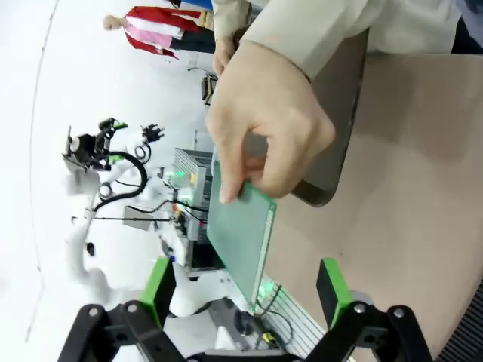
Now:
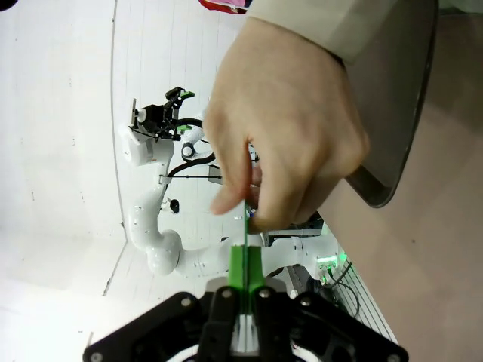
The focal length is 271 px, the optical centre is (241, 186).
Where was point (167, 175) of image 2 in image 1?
[93, 209]
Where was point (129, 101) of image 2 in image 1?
[48, 138]
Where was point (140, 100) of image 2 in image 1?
[59, 138]
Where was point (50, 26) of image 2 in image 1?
out of view
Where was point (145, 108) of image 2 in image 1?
[78, 137]
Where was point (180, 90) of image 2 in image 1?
[114, 121]
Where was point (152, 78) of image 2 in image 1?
[72, 116]
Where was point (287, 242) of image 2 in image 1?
[213, 276]
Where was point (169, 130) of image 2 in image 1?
[100, 160]
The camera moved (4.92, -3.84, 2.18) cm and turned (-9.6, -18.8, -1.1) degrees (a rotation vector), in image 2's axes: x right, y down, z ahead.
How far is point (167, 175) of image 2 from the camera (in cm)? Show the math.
Same point in image 1: (93, 209)
Lens distortion: too large to triangulate
Depth by eye ≈ 94.3 cm
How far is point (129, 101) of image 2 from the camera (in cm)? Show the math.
Same point in image 1: (48, 138)
Lens distortion: too large to triangulate
Depth by eye ≈ 280.5 cm
